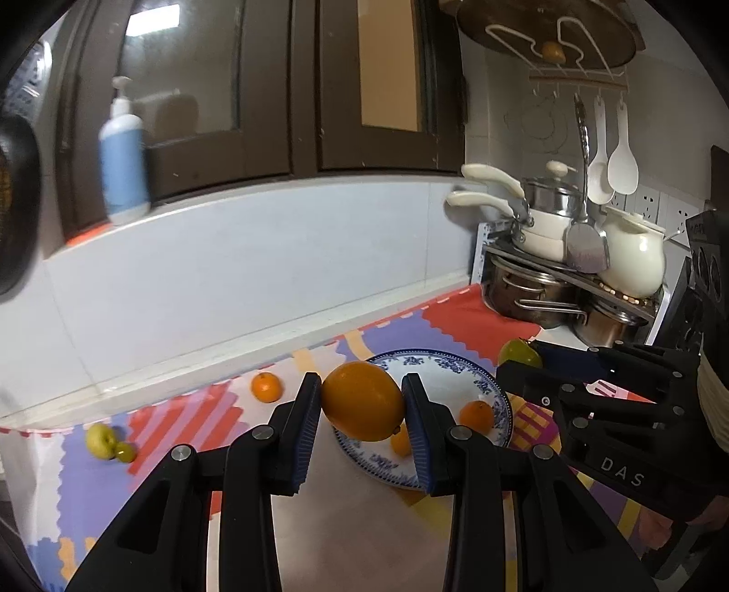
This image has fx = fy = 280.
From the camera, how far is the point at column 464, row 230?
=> 53.0 centimetres
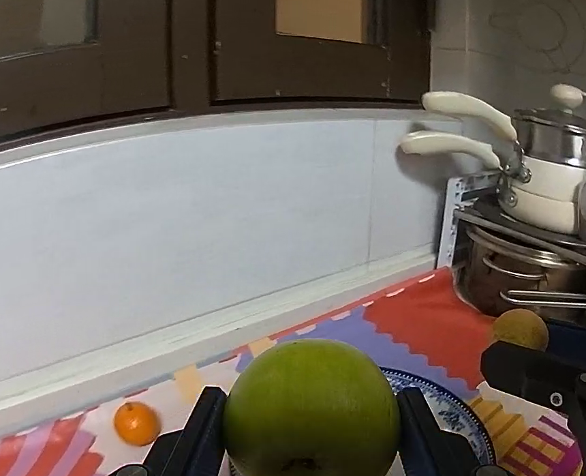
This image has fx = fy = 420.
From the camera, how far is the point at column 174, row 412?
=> 35.8 centimetres
